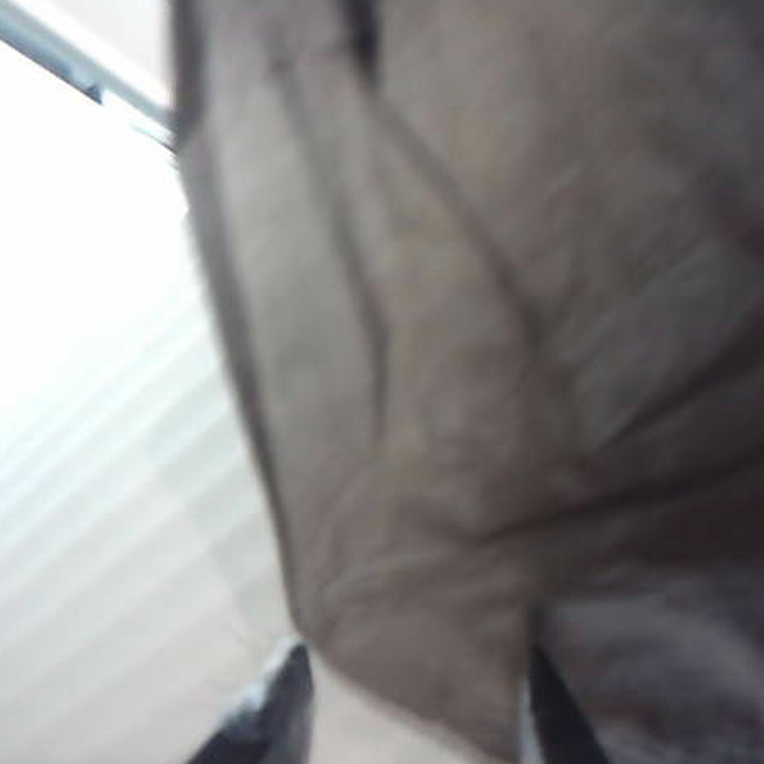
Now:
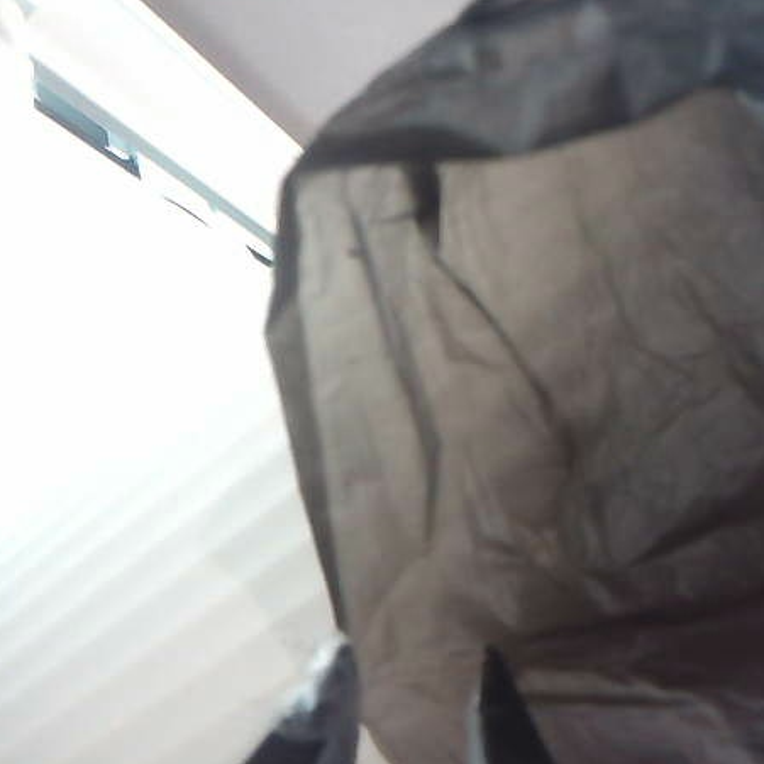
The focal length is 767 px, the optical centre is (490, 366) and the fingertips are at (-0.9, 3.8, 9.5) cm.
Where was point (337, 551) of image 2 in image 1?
[275, 452]
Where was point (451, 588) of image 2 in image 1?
[404, 494]
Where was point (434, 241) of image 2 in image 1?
[374, 83]
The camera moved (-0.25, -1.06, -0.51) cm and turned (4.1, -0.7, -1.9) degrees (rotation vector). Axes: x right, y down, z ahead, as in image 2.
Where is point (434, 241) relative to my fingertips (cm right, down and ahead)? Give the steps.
Same point in image 1: (374, 83)
Lens distortion: small
Corrected for the turn = (374, 83) rotated by (-4.1, 0.7, 1.9) degrees = (394, 141)
Shift in y = 141 - 241 = -100 px
Pixels from centre = 141 - 366 = -225 px
Depth = (focal length * move down - pixels from centre * move ahead) / shift = (767 * (-1.06) - (-225) * (-0.51)) / (-100) = (-813.02 - 114.75) / (-100) = -927.77 / (-100) = 9.3 cm
Right of the camera = (x - centre x) * depth / focal length = (434 - 490) * 9.3 / 767 = -0.7 cm
Down from the camera = (y - centre y) * depth / focal length = (241 - 366) * 9.3 / 767 = -1.5 cm
From the fingertips = (right, down, depth) - fingertips = (-0.7, -1.5, 9.3) - (-0.9, 3.8, 9.5) = (0.2, -5.3, -0.2) cm
Between the fingers? no
